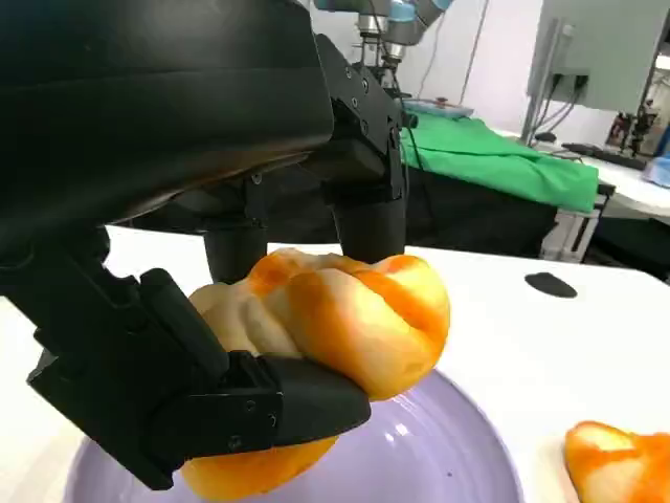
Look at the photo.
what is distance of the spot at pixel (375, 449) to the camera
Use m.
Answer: The spot at pixel (375, 449) sits about 0.228 m away.
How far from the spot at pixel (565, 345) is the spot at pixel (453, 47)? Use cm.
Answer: The distance is about 181.9 cm.
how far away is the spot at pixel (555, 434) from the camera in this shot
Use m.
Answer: It's 0.264 m away.
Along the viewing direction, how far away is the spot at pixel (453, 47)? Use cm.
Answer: Depth: 184.9 cm.
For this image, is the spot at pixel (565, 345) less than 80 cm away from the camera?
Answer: Yes
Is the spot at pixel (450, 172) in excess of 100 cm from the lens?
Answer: No
